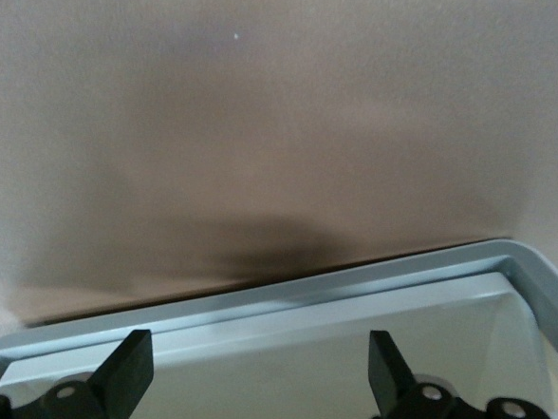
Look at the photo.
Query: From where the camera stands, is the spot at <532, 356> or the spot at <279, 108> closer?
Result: the spot at <279, 108>
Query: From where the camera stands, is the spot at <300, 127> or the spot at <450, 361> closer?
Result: the spot at <300, 127>
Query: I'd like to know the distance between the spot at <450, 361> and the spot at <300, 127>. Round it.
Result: 6 inches
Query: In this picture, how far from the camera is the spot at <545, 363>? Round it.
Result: 6 inches
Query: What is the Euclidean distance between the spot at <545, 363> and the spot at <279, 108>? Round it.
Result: 6 inches
